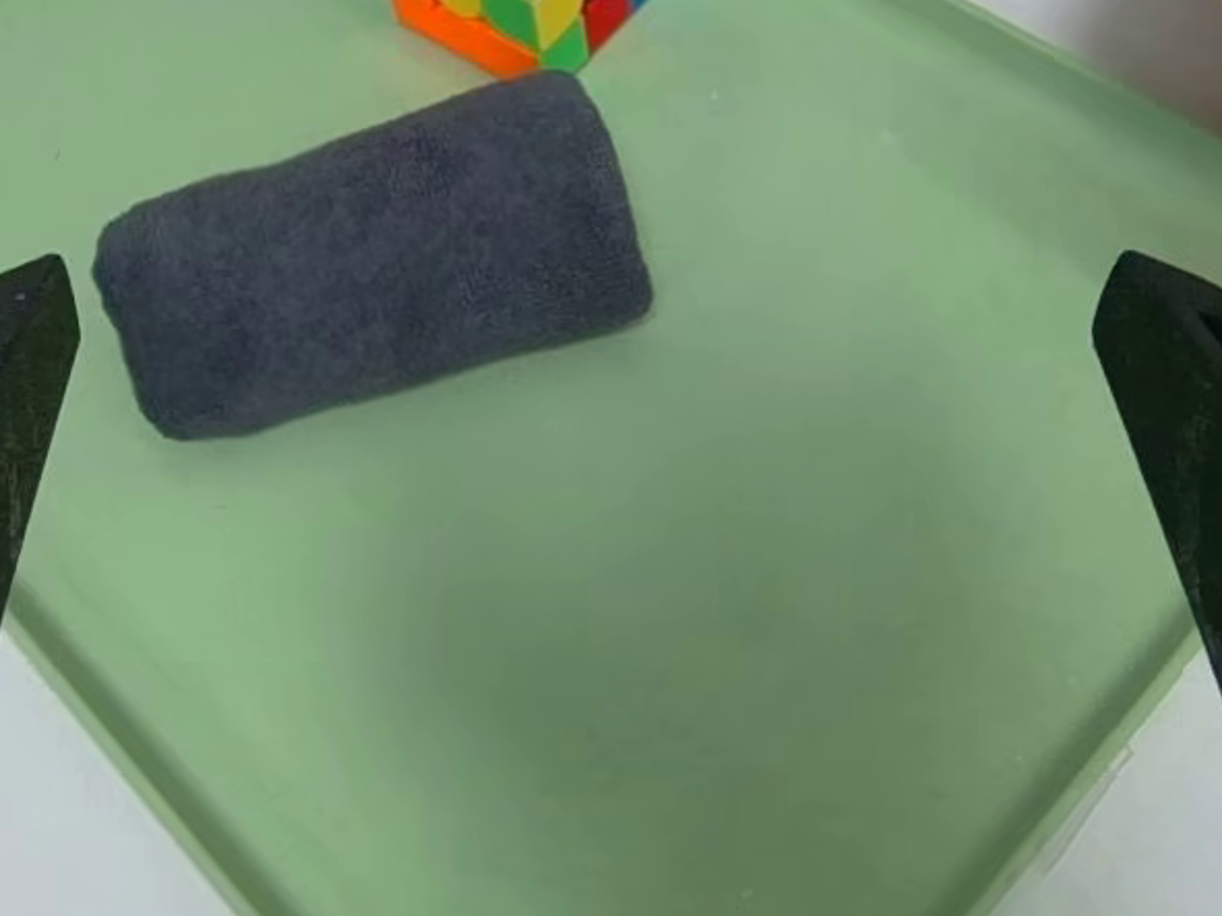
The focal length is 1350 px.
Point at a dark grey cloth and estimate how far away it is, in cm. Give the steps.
Position in the image: (422, 251)
Edge pixels: (125, 349), (623, 183)
Span in pixels = √((623 - 125)² + (349 - 183)²) = 525 px
True span ≈ 11.3 cm
Depth = focal length · true span / span in pixels = 1350 · 11.3 / 525 = 29.1 cm
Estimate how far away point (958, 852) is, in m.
0.25
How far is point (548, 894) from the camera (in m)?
0.26
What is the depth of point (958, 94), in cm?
33.5
